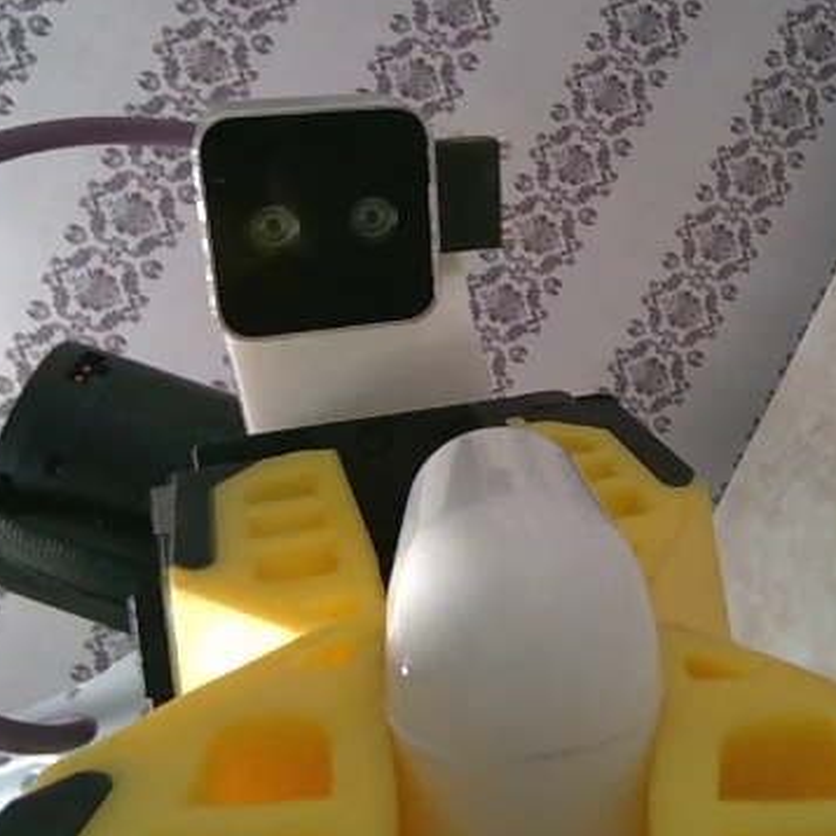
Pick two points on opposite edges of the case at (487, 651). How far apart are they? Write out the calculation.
Actual span ≈ 2.3 cm
Edges: (385, 651), (659, 651)
Apparent span = 659 - 385 = 274 px
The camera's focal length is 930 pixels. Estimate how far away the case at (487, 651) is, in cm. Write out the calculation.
Depth = focal length * actual span / apparent span = 930 * 2.3 / 274 = 7.8 cm
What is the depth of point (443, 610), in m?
0.08
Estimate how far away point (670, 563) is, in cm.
12.5
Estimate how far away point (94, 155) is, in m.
0.65
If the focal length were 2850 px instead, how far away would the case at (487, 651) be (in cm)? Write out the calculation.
Depth = focal length * actual span / apparent span = 2850 * 2.3 / 274 = 23.9 cm
